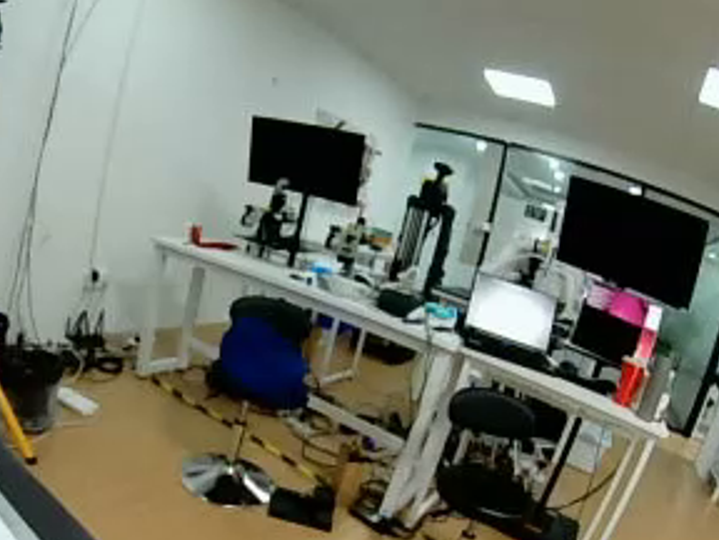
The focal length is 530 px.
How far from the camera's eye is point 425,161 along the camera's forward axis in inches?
243.71

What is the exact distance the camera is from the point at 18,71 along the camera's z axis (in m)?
2.10

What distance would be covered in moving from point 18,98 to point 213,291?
6.620 feet

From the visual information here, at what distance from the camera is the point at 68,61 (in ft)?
7.68

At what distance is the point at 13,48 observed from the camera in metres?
2.04

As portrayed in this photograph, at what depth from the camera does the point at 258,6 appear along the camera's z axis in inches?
138.02

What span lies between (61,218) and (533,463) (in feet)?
9.38

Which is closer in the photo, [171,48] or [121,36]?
[121,36]

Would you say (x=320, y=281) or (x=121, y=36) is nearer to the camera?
(x=320, y=281)

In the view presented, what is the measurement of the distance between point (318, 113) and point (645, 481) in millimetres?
3840

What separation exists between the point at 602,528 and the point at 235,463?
6.023 ft

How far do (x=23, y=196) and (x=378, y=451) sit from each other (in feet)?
7.18

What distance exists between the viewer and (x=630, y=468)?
318.2 cm

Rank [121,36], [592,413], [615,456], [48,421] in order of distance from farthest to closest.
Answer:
[615,456]
[121,36]
[48,421]
[592,413]

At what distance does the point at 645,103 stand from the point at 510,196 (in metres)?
2.24

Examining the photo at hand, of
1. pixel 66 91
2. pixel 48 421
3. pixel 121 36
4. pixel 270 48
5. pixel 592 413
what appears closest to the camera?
pixel 592 413

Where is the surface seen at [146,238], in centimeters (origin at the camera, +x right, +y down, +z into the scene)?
(-131.1, -22.3, 309.7)

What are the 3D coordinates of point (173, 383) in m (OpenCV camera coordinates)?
(-0.979, 0.593, 2.614)

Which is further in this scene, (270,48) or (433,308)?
(270,48)

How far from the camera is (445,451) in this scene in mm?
2168

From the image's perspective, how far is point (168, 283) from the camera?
3370 millimetres

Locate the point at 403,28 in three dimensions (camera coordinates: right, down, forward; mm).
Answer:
(440, -1957, 3979)

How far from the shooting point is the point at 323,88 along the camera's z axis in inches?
174.22
